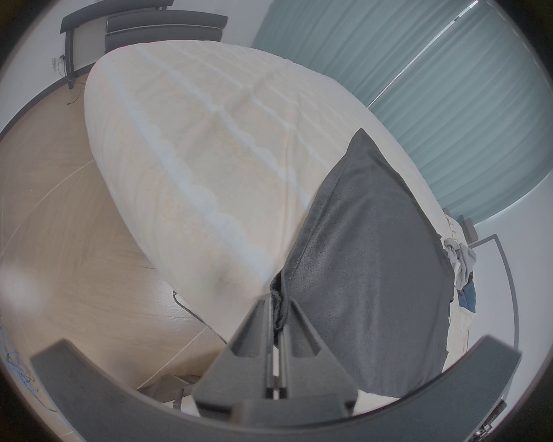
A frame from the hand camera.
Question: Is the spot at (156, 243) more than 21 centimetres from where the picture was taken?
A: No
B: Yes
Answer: A

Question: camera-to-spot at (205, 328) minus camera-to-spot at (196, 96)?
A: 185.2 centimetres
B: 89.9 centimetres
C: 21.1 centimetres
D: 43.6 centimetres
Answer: C

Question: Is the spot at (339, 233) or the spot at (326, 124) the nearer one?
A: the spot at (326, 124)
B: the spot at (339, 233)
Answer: B

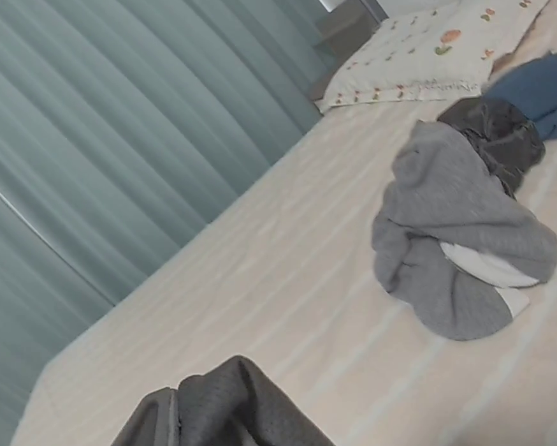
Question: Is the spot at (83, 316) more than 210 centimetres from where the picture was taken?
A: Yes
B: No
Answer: B

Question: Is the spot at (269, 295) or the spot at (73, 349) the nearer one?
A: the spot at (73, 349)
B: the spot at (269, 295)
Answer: B

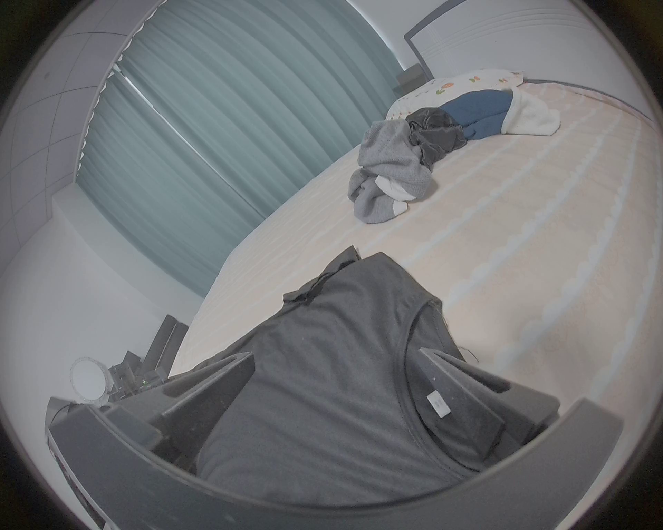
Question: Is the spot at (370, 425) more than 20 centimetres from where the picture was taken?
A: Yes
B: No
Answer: B

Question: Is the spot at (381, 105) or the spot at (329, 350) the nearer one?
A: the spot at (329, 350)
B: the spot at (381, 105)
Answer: A

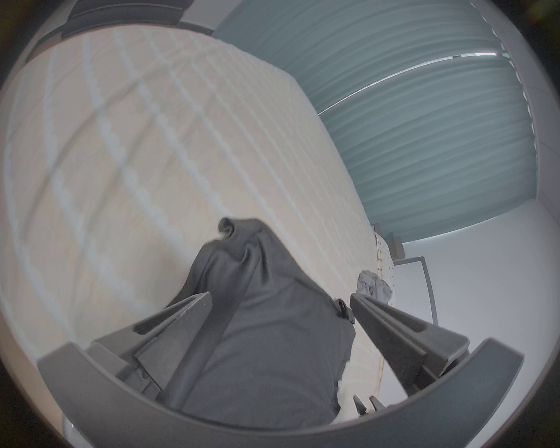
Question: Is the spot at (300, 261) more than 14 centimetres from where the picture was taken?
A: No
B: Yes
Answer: B

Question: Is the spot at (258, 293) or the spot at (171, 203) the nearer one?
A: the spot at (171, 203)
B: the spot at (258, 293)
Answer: A

